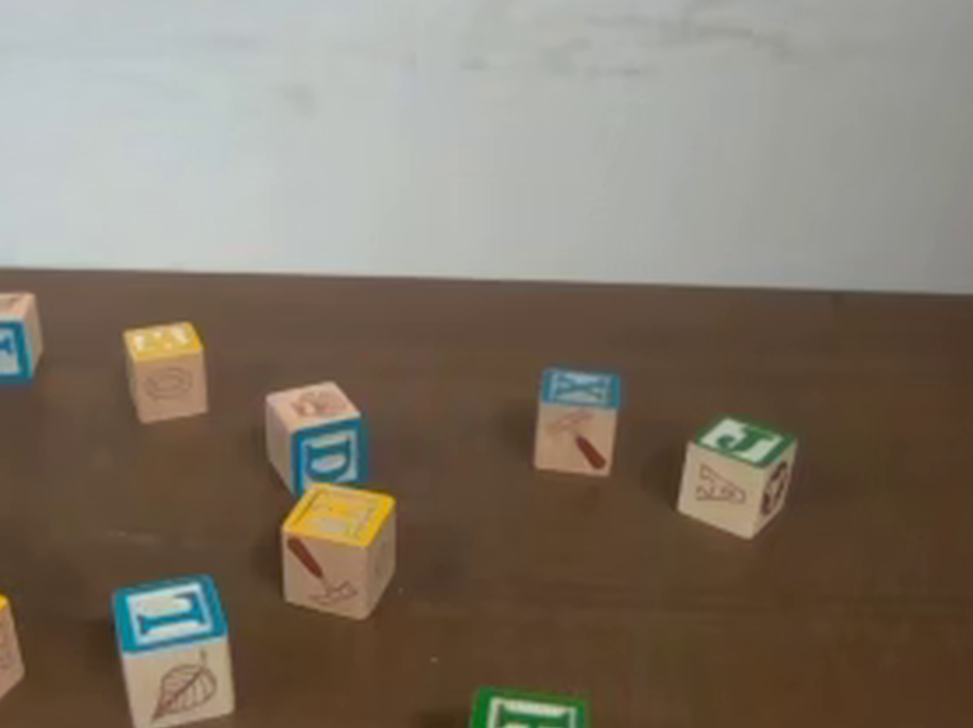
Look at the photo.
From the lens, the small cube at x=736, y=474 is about 16 in away.
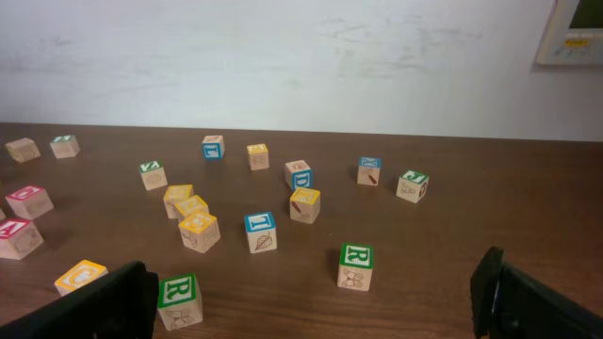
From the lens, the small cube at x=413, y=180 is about 16 in away.
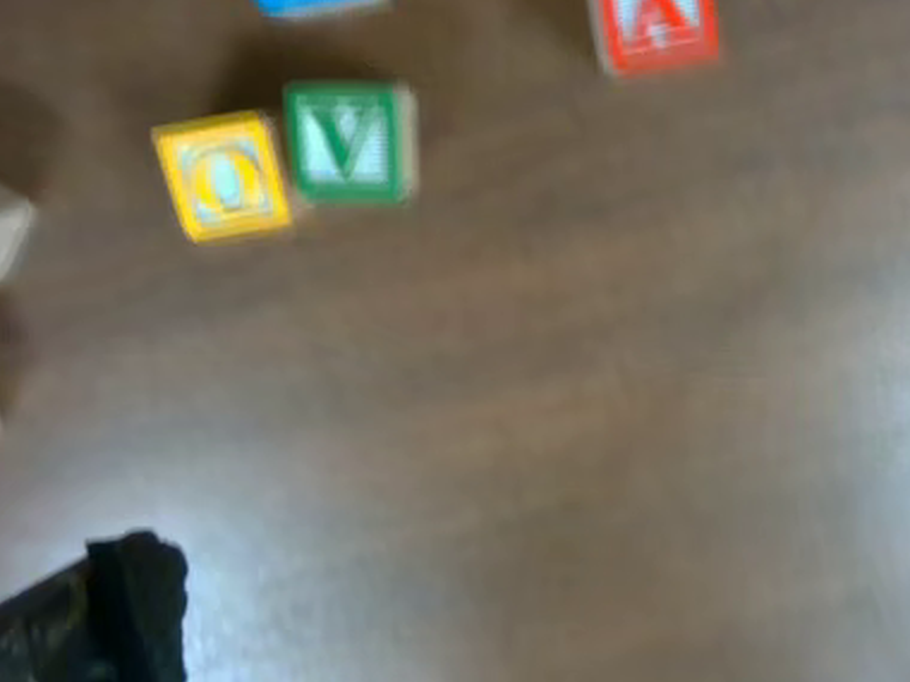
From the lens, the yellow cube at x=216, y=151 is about 8 in away.
